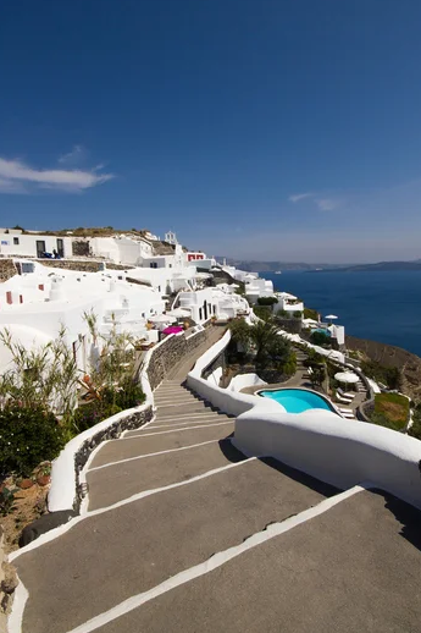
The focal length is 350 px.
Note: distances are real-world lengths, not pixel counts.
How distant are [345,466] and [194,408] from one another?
656 cm

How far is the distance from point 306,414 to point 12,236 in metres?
33.1

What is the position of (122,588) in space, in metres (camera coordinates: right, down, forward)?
(-0.68, 2.11, 2.81)

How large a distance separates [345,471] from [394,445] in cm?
68

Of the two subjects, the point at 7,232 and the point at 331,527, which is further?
the point at 7,232

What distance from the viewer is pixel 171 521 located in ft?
11.8

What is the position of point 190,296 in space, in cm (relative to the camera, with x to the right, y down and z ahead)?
(-146, -152, 2573)

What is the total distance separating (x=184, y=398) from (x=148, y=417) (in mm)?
2295

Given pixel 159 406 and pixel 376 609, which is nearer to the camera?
pixel 376 609

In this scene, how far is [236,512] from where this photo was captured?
366 cm

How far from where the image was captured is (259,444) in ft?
17.7

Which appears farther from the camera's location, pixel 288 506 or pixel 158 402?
pixel 158 402

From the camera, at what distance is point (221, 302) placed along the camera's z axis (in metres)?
29.0

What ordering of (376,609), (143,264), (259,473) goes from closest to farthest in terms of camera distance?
(376,609) → (259,473) → (143,264)

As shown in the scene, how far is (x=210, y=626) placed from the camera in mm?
2273

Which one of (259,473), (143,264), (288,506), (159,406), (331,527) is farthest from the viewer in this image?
(143,264)

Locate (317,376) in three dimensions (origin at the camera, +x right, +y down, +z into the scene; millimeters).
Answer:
(6308, 3528, 20692)

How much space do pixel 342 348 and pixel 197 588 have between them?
1372 inches

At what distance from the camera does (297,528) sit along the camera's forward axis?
3053 millimetres

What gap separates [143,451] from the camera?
6.52m

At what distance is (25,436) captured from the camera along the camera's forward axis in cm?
595

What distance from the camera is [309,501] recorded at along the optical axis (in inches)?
151

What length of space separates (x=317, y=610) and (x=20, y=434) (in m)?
5.28
